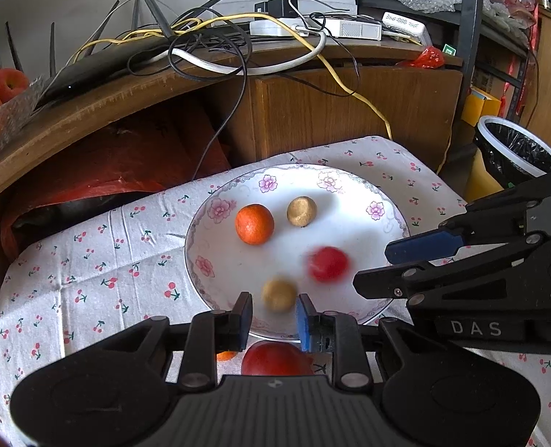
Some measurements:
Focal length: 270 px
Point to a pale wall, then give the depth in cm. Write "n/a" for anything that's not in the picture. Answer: n/a
